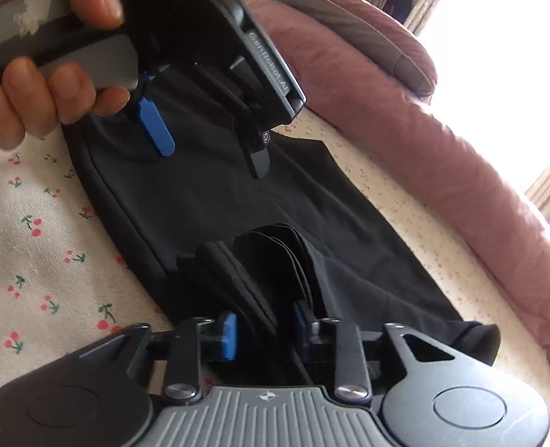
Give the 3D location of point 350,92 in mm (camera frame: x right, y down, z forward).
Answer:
(157, -274, 546)

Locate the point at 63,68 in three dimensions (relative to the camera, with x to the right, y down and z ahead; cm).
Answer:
(-9.4, -7.2, 9.0)

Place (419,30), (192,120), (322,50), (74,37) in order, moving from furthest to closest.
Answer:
(419,30)
(322,50)
(192,120)
(74,37)

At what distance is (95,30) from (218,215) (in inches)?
6.54

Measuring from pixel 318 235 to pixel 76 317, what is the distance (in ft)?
0.706

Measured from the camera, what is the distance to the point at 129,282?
155 millimetres

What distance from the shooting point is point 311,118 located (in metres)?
0.572

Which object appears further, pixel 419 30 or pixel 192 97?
pixel 419 30

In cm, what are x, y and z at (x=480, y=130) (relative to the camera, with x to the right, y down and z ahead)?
(170.5, -79.5, 186.3)

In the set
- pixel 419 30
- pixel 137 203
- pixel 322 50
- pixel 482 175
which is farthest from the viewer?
pixel 419 30

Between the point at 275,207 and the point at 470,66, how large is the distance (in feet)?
8.353

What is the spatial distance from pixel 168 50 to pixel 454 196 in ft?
1.901

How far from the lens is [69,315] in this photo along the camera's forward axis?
11.8cm

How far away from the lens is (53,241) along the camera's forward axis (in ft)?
0.458

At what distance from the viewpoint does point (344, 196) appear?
34.8 cm

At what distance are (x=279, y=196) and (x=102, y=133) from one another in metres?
0.182

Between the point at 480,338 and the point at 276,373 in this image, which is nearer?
the point at 276,373

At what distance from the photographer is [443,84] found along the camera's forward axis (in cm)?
192.1

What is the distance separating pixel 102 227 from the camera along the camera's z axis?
0.170 m

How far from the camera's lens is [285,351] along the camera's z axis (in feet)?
0.396

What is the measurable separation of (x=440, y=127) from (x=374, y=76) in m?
0.180

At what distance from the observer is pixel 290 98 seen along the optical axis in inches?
6.25

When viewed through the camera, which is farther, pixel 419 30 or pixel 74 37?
pixel 419 30
